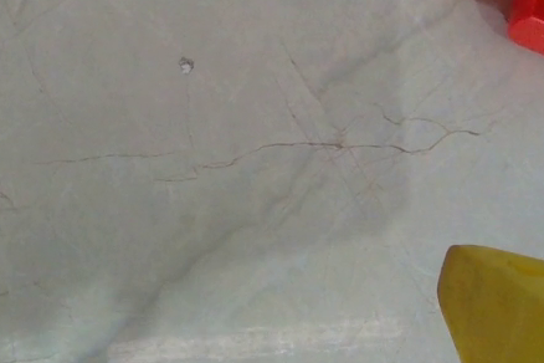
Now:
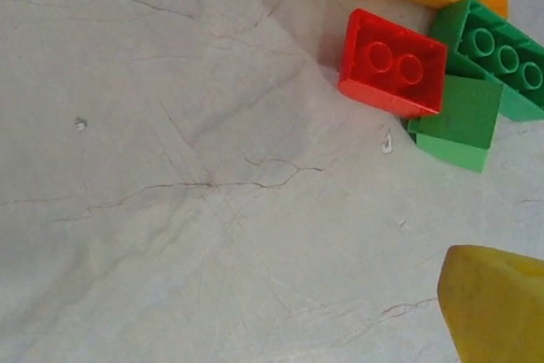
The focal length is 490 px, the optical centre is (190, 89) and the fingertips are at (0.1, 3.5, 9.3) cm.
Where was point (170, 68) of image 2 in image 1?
[294, 1]
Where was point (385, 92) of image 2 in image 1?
out of view
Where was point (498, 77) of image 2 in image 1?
out of view
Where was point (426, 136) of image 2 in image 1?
out of view
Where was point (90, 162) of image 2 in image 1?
[196, 112]
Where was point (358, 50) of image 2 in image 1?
out of view
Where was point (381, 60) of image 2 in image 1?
out of view
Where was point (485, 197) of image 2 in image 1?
out of view
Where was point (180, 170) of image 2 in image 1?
[304, 127]
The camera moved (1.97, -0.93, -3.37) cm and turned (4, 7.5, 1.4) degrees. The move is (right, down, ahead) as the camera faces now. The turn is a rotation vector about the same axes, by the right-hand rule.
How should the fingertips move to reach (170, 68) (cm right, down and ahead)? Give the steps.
Same point in image 1: (294, 1)
Lens distortion: small
Corrected for the turn = (294, 1) rotated by (-4, -7.5, -1.4) degrees = (226, 36)
Disparity in x = 226 - 170 = 56 px
Pixels from centre = 226 - 190 = 36 px
Depth = (focal length * move right - pixels from centre * move ahead) / disparity = (490 * 1.97 - 36 * (-3.37)) / 56 = (965.3 - (-121.32)) / 56 = 1086.62 / 56 = 19.4 cm
Right of the camera = (x - centre x) * depth / focal length = (170 - 190) * 19.4 / 490 = -0.8 cm
Down from the camera = (y - centre y) * depth / focal length = (68 - 89) * 19.4 / 490 = -0.8 cm
From the fingertips = (right, down, depth) - fingertips = (-0.8, -0.8, 19.4) - (0.1, 3.5, 9.3) = (-0.9, -4.3, 10.1) cm
Between the fingers? no
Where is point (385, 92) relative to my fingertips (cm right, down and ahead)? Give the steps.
Same point in image 1: out of view, so can't triangulate
Estimated depth ≈ 19.6 cm
Right of the camera = (x - centre x) * depth / focal length = (385 - 190) * 19.6 / 490 = 7.8 cm
Down from the camera = (y - centre y) * depth / focal length = (92 - 89) * 19.6 / 490 = 0.1 cm
From the fingertips = (right, down, depth) - fingertips = (7.8, 0.1, 19.6) - (0.1, 3.5, 9.3) = (7.7, -3.4, 10.3) cm
Between the fingers? no
